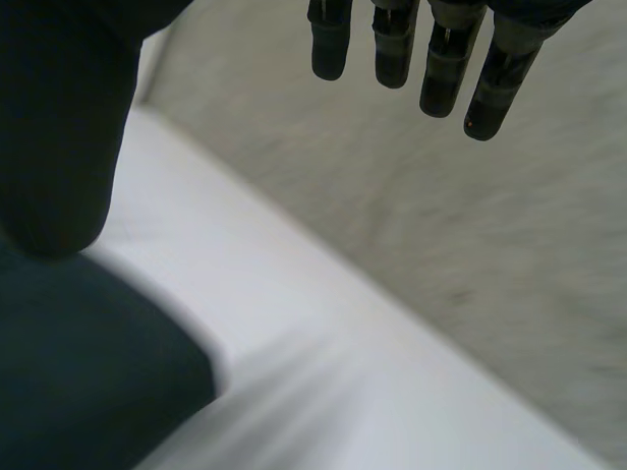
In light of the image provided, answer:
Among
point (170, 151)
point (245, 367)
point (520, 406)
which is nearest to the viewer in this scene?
point (245, 367)

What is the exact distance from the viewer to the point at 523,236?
0.569m

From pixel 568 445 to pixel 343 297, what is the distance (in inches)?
14.18

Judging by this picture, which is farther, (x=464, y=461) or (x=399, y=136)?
(x=399, y=136)

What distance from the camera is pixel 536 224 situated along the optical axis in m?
0.560

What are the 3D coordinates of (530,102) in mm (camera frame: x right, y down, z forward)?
(303, -185, 552)

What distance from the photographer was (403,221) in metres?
0.648

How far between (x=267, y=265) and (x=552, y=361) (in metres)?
0.424

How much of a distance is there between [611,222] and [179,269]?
1.793 ft

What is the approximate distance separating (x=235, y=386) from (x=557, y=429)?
49.0 cm

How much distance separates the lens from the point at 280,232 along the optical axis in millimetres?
660

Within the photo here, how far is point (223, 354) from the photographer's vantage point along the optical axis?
14.23 inches

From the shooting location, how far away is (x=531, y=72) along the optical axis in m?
0.548

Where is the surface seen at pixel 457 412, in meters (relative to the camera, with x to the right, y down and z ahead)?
(0.167, 0.206, 0.465)

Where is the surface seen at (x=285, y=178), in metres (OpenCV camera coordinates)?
(-0.052, -0.104, 0.742)

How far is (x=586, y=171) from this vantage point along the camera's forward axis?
0.528 m

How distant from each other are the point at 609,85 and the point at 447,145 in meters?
0.211

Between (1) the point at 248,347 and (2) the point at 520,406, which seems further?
(2) the point at 520,406

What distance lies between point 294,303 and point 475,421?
253mm

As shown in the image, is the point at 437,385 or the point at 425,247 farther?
the point at 425,247

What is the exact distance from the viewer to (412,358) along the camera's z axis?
0.527 m

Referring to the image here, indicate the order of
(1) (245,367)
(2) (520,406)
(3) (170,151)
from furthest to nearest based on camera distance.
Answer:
(3) (170,151), (2) (520,406), (1) (245,367)

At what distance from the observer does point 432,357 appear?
1.819 feet
